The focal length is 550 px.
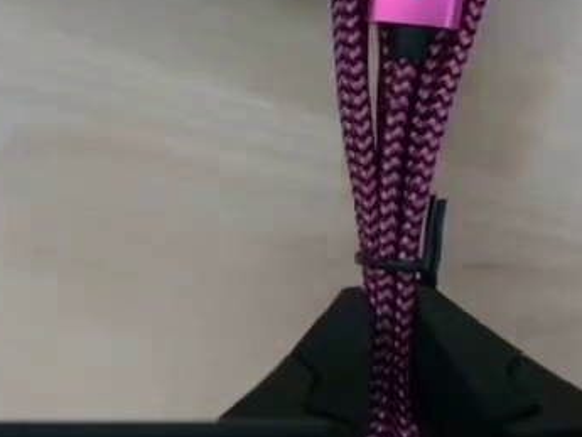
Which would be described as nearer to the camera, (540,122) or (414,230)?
(414,230)

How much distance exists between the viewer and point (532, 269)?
127 mm

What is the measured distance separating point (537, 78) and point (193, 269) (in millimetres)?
100

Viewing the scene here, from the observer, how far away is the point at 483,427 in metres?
0.061

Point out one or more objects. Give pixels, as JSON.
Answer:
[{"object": "bundled strands", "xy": [392, 270]}]

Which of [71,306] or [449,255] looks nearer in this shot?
[449,255]

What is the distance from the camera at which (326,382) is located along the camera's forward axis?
0.221 feet

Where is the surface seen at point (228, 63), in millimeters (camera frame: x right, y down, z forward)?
(-16, -41, 145)

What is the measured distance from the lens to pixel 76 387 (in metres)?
0.168

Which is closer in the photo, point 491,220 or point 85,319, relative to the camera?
point 491,220

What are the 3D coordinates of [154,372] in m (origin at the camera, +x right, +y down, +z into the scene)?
(-0.039, 0.044, 0.160)

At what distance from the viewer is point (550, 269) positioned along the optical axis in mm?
126

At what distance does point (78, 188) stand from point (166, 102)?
0.037 m

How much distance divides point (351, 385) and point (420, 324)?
25mm

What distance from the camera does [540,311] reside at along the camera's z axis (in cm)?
12.7

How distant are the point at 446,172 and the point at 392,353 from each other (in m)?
0.054

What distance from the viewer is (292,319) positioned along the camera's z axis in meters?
0.146

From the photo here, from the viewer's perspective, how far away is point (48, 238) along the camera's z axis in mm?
166
